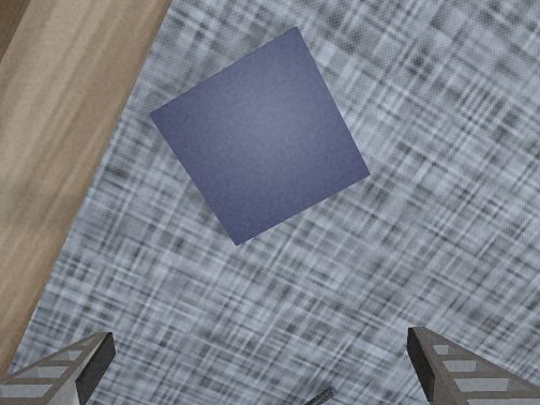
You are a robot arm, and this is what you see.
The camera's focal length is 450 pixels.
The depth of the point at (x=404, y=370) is 219 millimeters.
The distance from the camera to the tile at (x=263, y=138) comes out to 174 millimeters.
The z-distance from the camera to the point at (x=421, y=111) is 176 millimeters.
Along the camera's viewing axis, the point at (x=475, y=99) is 175 millimeters out.
